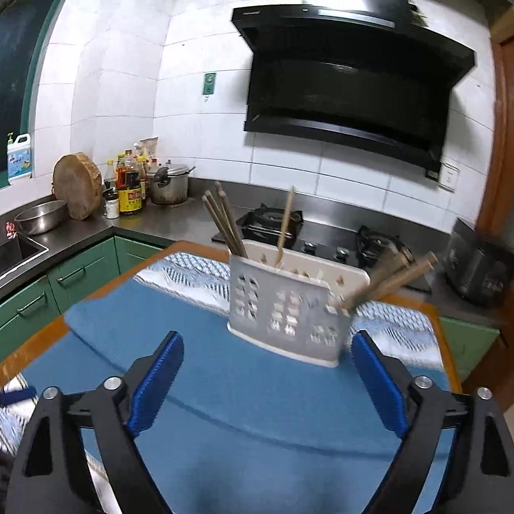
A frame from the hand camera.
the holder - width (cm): 18
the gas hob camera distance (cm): 88
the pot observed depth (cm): 101
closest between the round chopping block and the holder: holder
